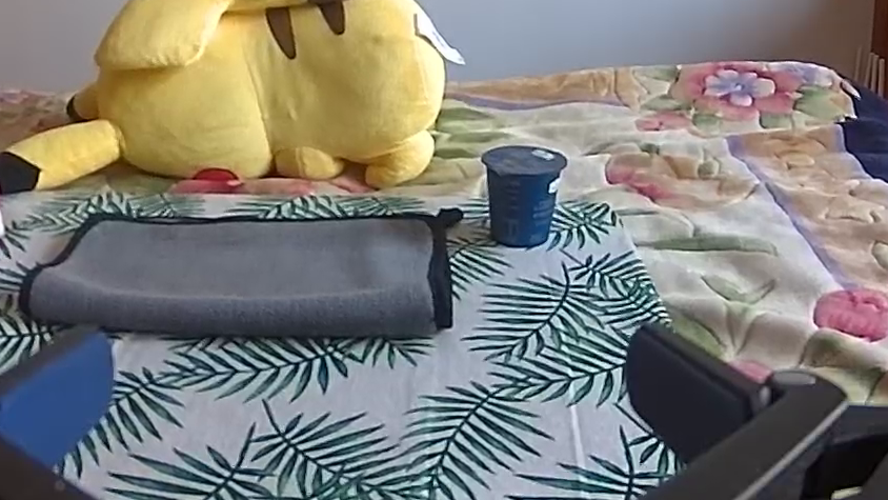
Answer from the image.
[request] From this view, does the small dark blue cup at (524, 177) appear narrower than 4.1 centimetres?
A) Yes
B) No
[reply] B)
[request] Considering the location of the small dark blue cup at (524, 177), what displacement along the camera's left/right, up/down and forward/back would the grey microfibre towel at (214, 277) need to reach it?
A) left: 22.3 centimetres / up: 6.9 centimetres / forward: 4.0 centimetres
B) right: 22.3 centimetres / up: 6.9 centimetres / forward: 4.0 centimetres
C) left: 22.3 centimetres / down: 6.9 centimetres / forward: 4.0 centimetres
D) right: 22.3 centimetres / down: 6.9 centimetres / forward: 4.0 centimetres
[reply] B)
